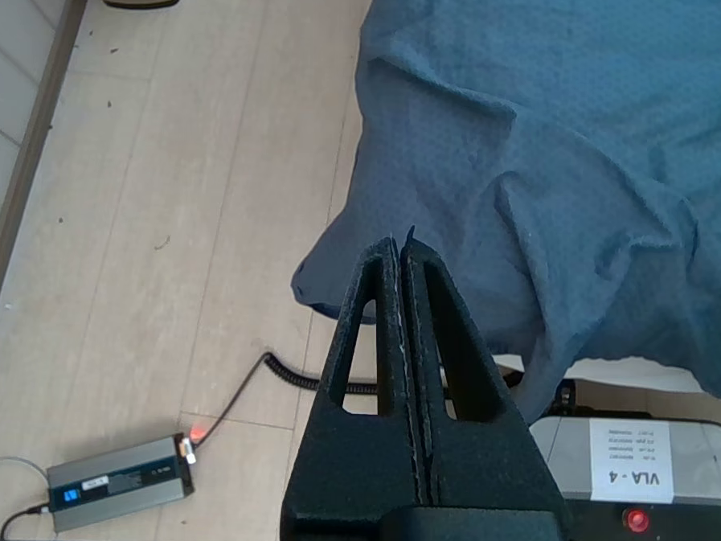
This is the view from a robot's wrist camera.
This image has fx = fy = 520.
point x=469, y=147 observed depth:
14 inches
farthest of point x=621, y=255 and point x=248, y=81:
point x=248, y=81
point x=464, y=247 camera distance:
15 inches
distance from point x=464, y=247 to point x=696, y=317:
7 inches
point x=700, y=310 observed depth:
15 inches
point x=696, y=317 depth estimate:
16 inches
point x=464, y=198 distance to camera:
14 inches
